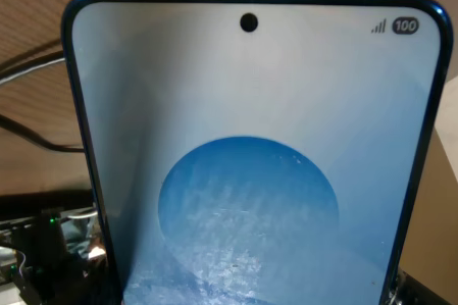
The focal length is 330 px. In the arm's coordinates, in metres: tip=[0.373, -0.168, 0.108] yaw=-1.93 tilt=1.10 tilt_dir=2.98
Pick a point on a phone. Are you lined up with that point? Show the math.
Phone: pixel (256, 96)
Going straight down, the gripper lands at: (249, 286)
Gap right in the image ≈ 0.019 m
Gap up in the image ≈ 0.027 m
Image right, in the arm's axes = (cos(yaw), sin(yaw)) = (cos(-1.93), sin(-1.93)) = (-0.352, -0.936)
Image up, in the arm's axes = (-sin(yaw), cos(yaw)) = (0.936, -0.352)
Move = gap right * image right + gap up * image up = 0.019 * (-0.352, -0.936) + 0.027 * (0.936, -0.352) = (0.019, -0.027) m
Goal = tip + move = (0.373, -0.168) + (0.019, -0.027) = (0.392, -0.195) m
Length of the move = sqrt(0.019^2 + (-0.027)^2) = 0.033 m
Lined up (within 0.02 m)? 0.033 >= 0.02, so no
